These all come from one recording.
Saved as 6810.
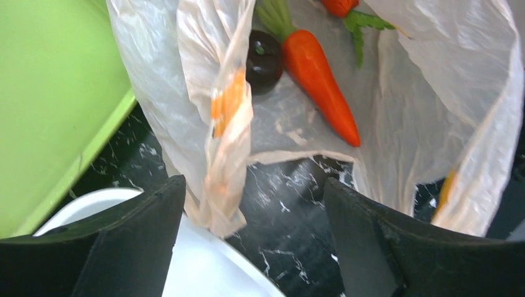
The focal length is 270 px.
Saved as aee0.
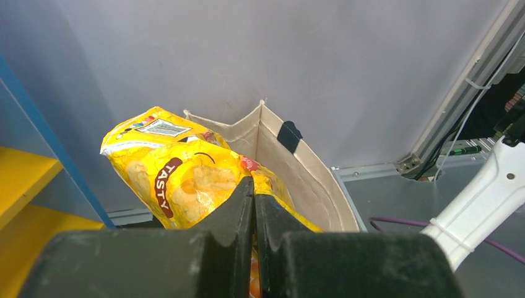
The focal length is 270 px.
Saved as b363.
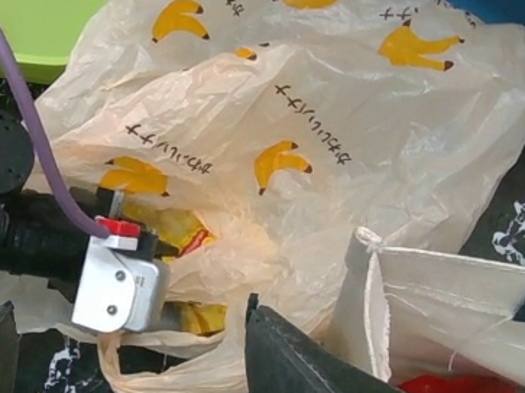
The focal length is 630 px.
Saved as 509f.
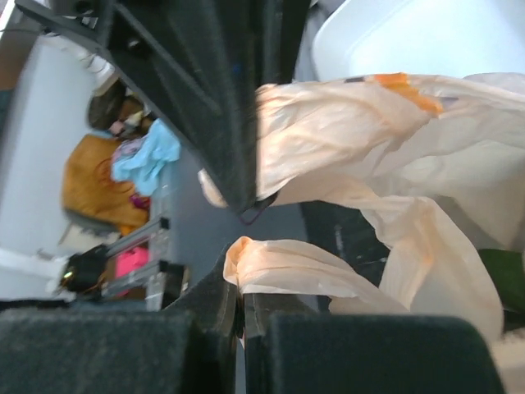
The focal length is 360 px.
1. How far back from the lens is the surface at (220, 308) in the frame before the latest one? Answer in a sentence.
Looking through the camera, the surface at (220, 308) in the frame before the latest one is about 44.1 centimetres away.
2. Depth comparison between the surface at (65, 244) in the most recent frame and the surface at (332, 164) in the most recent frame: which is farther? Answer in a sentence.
Between the surface at (65, 244) in the most recent frame and the surface at (332, 164) in the most recent frame, the object deeper in the scene is the surface at (65, 244) in the most recent frame.
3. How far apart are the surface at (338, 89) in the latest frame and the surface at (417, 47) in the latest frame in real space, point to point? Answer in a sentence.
Between the surface at (338, 89) in the latest frame and the surface at (417, 47) in the latest frame, the distance is 52.4 centimetres.
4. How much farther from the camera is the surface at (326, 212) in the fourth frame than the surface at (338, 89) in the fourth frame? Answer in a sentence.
The depth offset of the surface at (326, 212) in the fourth frame relative to the surface at (338, 89) in the fourth frame is 46.7 centimetres.
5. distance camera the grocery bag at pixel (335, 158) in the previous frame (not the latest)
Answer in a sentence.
The grocery bag at pixel (335, 158) in the previous frame (not the latest) appears at a camera distance of 45.7 centimetres.
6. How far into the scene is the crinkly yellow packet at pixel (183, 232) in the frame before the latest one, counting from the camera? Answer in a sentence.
The camera sees the crinkly yellow packet at pixel (183, 232) in the frame before the latest one at a depth of 46.9 centimetres.
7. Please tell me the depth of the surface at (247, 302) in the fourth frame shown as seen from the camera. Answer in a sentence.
Relative to the camera, the surface at (247, 302) in the fourth frame shown sits at a depth of 8.3 centimetres.
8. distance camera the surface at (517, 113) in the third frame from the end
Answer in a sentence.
From where the picture was taken, the surface at (517, 113) in the third frame from the end is about 29.1 centimetres away.
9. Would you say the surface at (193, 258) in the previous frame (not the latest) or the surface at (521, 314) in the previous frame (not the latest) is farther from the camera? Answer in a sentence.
Of the surface at (193, 258) in the previous frame (not the latest) and the surface at (521, 314) in the previous frame (not the latest), the one with the larger depth is the surface at (193, 258) in the previous frame (not the latest).
